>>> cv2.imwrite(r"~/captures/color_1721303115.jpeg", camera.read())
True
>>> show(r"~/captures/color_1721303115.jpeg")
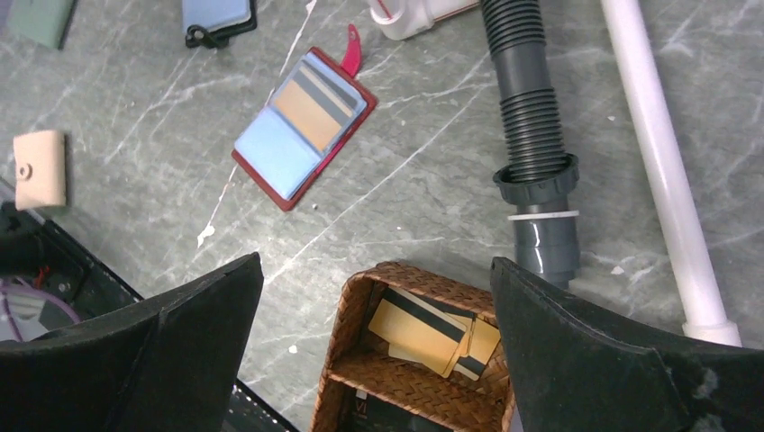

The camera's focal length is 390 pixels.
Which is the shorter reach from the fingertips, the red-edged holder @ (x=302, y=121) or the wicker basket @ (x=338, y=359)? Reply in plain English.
It would be the wicker basket.
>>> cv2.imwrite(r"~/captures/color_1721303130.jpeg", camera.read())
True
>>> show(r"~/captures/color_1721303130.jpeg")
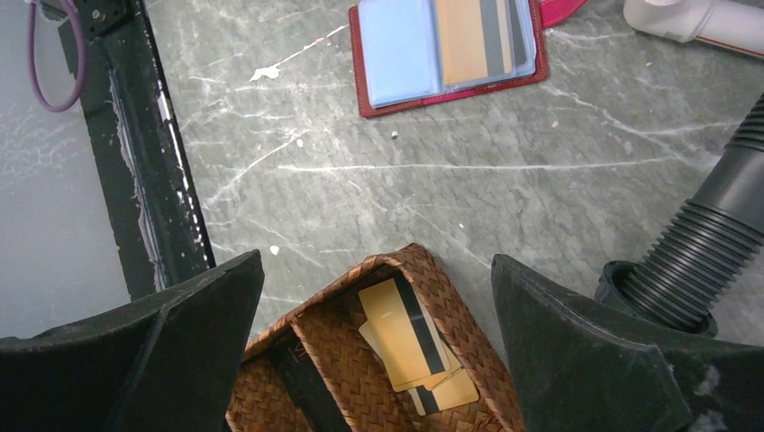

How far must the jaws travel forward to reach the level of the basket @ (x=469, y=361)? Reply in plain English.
0.007 metres more.
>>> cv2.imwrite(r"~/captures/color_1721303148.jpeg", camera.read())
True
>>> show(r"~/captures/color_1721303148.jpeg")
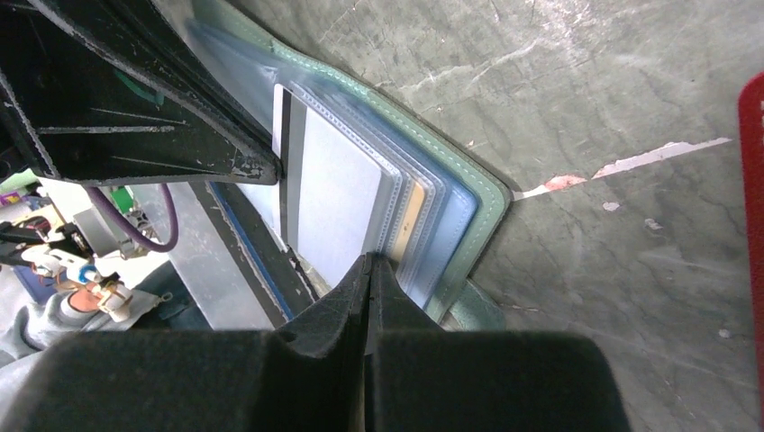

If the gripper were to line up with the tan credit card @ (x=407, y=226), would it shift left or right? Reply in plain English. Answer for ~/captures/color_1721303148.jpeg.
Right, no doubt.
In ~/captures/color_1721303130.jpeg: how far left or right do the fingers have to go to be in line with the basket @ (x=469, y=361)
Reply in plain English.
Roughly 0.057 metres right.
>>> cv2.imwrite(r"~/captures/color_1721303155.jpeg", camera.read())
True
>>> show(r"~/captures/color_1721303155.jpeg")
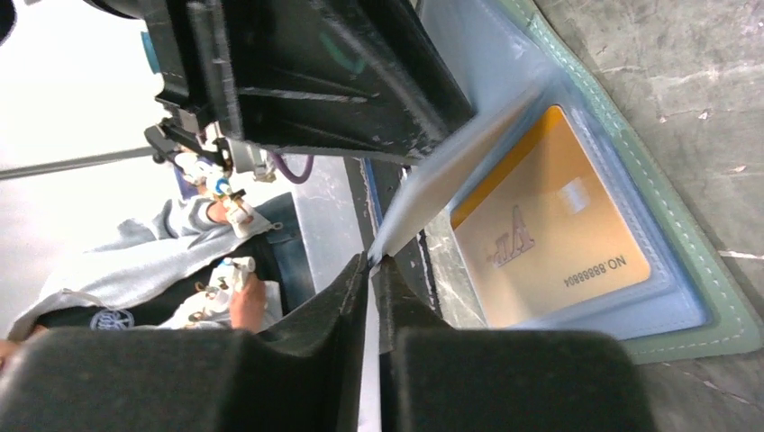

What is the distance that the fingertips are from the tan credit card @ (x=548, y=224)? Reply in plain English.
Distance is 0.066 metres.
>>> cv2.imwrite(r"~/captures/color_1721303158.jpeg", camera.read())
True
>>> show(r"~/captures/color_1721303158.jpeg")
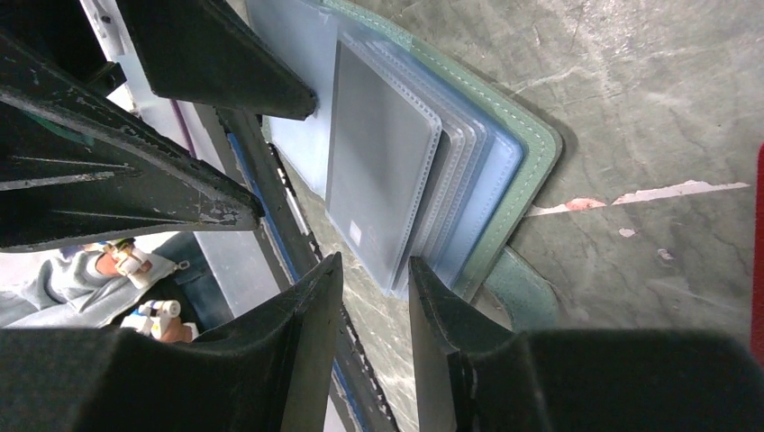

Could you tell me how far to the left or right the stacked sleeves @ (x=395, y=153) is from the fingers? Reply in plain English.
Roughly 0.008 metres right for the stacked sleeves @ (x=395, y=153).
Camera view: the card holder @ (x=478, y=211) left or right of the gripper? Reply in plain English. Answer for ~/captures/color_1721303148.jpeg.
right
